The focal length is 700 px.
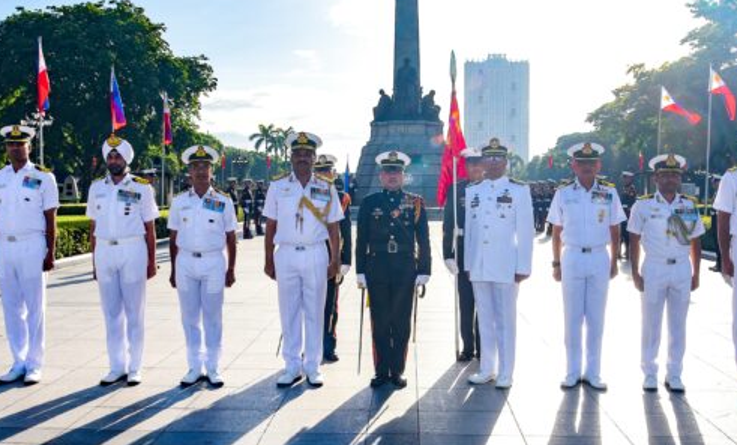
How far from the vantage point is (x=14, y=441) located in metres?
4.97

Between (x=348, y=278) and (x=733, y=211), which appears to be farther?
(x=348, y=278)

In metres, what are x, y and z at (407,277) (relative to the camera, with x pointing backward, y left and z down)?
(-6.10, -0.34, 0.47)

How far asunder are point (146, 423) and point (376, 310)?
2.01 meters

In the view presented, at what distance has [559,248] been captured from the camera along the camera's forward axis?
20.3ft

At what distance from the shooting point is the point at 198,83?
4031cm

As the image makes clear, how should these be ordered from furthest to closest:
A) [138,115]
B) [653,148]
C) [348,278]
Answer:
[653,148], [138,115], [348,278]

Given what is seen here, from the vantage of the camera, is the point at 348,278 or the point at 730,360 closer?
the point at 730,360

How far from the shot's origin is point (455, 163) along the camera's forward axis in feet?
23.3

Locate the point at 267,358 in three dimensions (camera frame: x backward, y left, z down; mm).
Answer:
(-7276, 1012, 1374)

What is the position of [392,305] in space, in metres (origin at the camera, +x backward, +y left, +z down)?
(-6.14, -0.22, 0.72)

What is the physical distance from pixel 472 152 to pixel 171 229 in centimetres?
288

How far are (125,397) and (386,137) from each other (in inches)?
1307

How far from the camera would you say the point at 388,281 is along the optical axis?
609cm

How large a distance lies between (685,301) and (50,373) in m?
5.73

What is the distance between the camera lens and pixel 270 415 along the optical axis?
5435 millimetres

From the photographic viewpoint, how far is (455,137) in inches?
293

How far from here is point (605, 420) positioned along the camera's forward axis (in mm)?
5220

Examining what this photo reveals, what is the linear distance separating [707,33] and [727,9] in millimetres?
1493

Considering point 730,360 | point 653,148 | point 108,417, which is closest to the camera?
point 108,417

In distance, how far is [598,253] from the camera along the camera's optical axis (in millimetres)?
6027

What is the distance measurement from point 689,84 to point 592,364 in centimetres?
3446

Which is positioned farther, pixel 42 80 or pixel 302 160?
pixel 42 80
